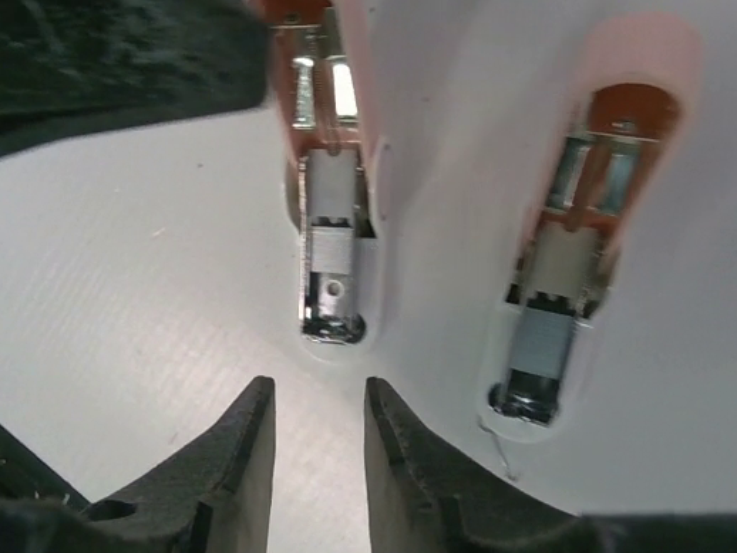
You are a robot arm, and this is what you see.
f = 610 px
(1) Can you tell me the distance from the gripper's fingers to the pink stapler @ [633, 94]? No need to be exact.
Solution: It's 9 centimeters.
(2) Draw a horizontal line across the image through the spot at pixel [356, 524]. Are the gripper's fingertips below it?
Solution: No.
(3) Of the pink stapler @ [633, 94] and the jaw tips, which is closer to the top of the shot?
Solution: The pink stapler @ [633, 94] is nearer the top of the shot than the jaw tips.
